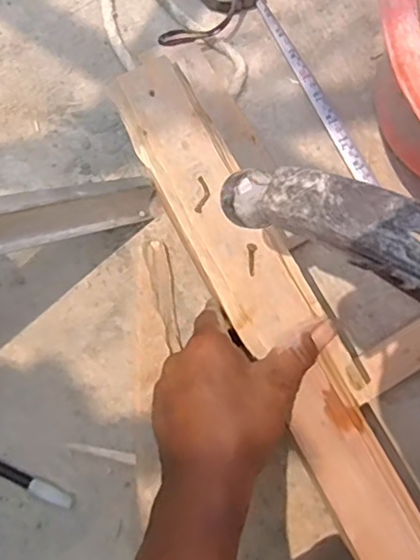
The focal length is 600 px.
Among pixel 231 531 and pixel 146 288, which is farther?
pixel 146 288

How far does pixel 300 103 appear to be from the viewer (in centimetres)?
55.8

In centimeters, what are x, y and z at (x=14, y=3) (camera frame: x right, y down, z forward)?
(-20.0, -28.0, 57.3)

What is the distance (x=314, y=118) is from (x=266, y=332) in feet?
0.802

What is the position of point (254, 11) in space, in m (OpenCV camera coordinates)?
(0.046, -0.274, 0.570)

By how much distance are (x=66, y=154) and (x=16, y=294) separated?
0.133 metres

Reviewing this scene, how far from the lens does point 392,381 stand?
530 mm

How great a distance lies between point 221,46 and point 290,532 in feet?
1.403

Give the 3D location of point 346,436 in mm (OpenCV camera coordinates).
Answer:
(90, 97, 420)

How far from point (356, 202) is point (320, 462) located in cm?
24.4

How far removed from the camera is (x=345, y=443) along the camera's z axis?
42.0 cm

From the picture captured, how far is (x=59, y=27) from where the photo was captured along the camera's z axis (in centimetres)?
56.9

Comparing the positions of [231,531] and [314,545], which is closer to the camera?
[231,531]

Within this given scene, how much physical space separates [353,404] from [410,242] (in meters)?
0.235

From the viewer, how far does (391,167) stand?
0.550 meters

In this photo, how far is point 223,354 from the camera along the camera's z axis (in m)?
0.379

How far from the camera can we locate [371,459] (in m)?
0.421

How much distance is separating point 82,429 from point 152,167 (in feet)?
0.790

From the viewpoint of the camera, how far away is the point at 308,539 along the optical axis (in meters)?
0.532

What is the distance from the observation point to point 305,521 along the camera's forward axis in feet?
1.749
